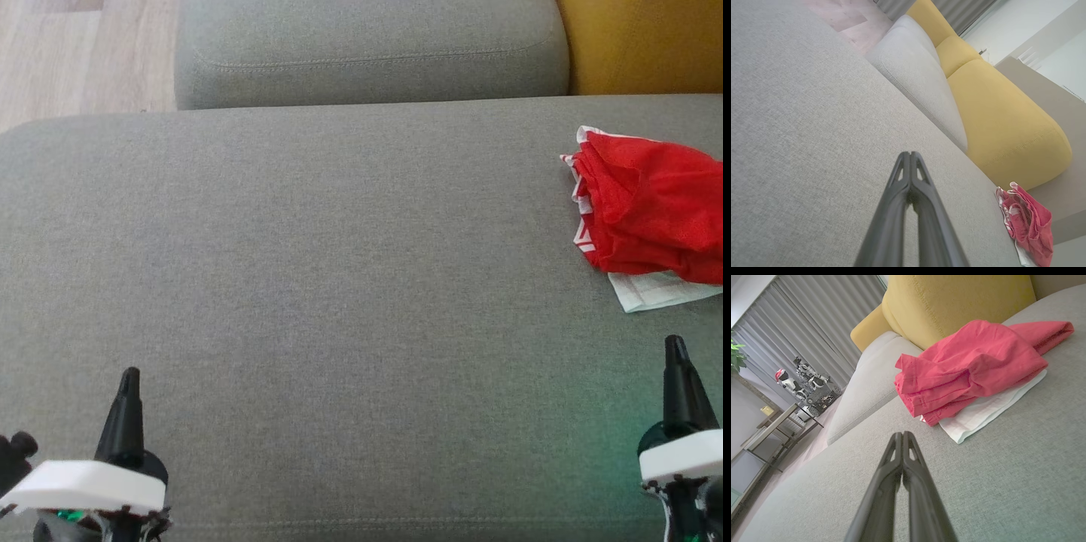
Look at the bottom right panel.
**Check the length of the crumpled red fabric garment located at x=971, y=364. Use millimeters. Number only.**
223

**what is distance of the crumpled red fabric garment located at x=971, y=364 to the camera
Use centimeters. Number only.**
19.5

